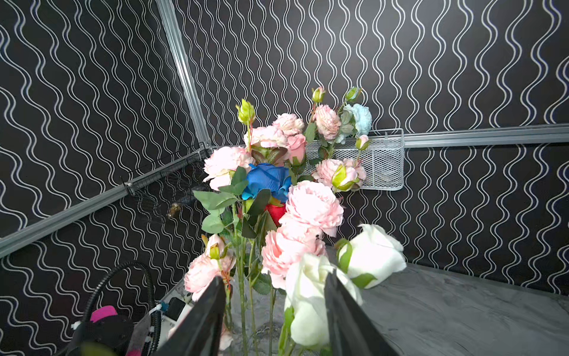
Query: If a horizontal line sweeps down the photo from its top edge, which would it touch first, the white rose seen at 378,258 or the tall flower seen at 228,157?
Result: the tall flower
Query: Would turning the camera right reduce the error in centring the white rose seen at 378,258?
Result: yes
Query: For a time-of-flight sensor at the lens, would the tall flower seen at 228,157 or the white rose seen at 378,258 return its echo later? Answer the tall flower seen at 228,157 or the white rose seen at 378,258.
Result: the tall flower
